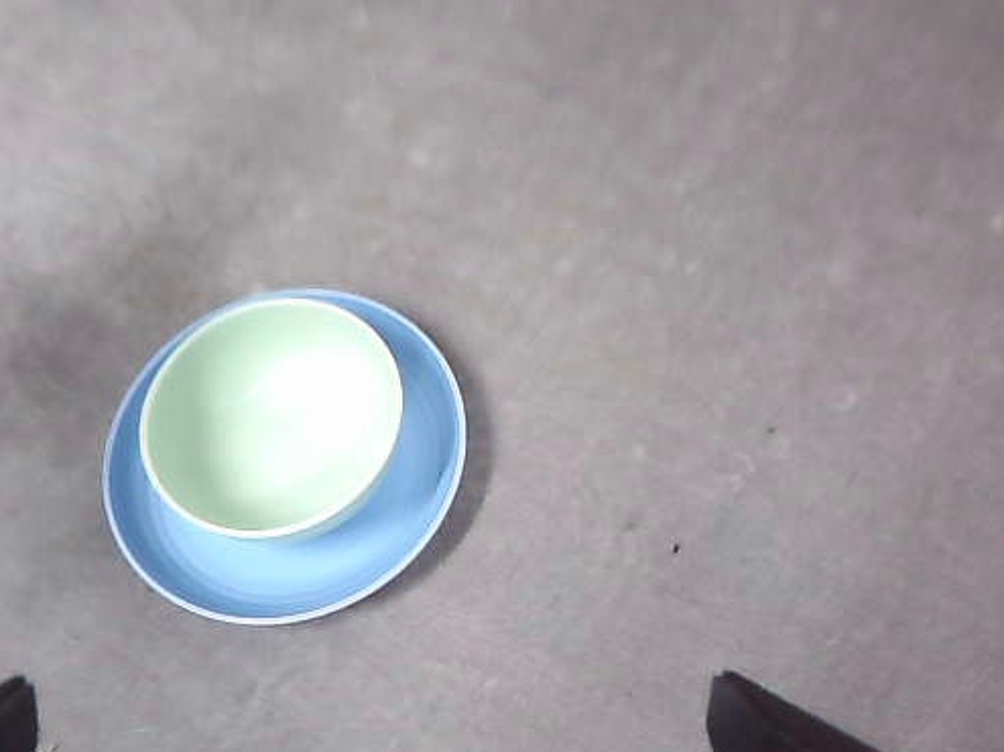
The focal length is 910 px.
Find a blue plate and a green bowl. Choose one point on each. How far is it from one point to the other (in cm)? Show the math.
Blue plate: pixel (236, 580), depth ≈ 48.0 cm
Green bowl: pixel (271, 415), depth ≈ 51.4 cm
Difference in the image plane ≈ 9.0 cm
Depth difference = 51.4 - 48.0 = 3.4 cm
Distance = √(difference in the image plane² + depth difference²) = √(9.0² + 3.4²) = 9.6 cm
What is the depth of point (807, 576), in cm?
43.7
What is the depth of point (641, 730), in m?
0.42
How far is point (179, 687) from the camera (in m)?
0.47
